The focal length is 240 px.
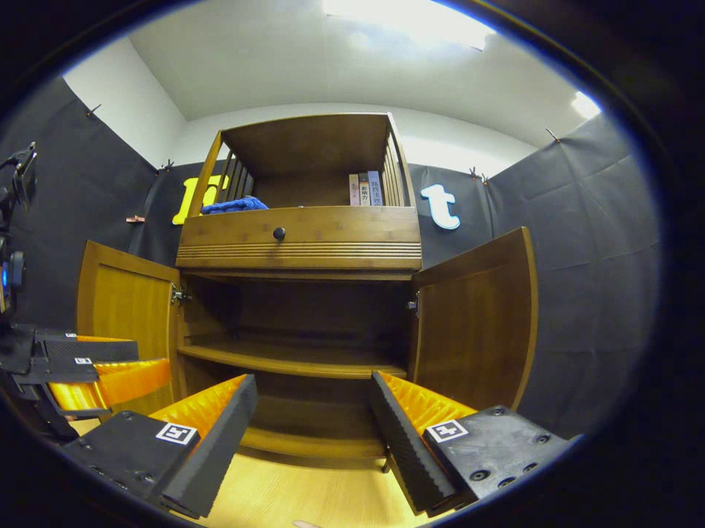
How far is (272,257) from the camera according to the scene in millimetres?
452

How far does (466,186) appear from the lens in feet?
3.899

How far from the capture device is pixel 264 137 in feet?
2.265

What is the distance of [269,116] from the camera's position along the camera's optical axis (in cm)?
157.7

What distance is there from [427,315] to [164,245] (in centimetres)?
108.6

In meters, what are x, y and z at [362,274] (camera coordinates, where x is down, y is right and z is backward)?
(0.023, 0.020, -0.456)

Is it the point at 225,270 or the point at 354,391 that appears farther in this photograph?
the point at 354,391

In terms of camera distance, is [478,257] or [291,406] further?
[291,406]

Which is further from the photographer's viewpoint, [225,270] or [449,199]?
[449,199]

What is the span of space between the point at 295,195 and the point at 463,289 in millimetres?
819

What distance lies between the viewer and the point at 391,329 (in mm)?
806

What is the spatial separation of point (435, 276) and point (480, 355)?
17.1cm

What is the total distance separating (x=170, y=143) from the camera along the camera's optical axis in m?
1.370

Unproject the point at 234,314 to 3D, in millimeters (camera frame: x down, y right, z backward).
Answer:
(205, -414, -744)

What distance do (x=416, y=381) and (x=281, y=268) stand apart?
1.191 feet

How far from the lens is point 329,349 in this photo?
684mm

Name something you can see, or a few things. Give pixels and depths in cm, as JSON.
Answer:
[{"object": "small dark knob", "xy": [278, 232], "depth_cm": 45.0}, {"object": "double-door shoe cabinet", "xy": [298, 316], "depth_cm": 80.0}]

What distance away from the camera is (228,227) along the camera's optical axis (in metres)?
0.471
